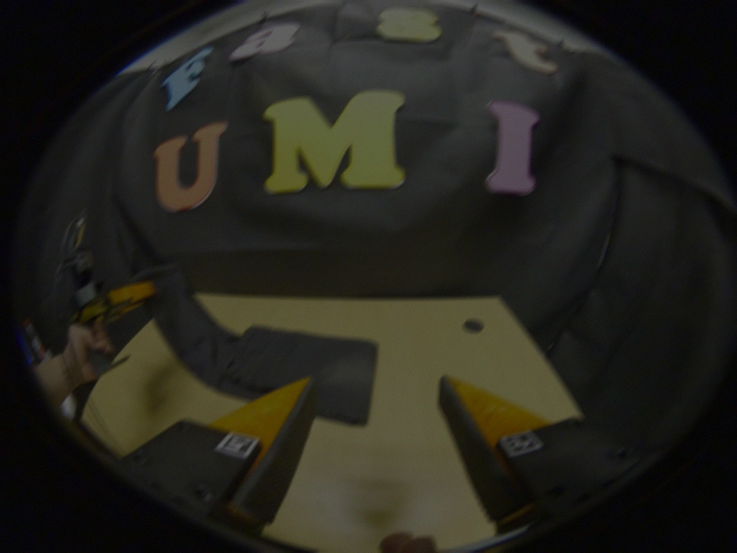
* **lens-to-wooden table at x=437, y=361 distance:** 506 mm
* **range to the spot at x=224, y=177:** 583 mm
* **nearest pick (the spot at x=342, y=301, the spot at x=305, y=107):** the spot at x=305, y=107
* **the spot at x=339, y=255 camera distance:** 678 mm
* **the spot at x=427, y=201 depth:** 596 mm
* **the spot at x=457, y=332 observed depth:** 594 mm
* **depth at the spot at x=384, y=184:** 583 mm
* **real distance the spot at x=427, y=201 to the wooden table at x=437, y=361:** 444 mm
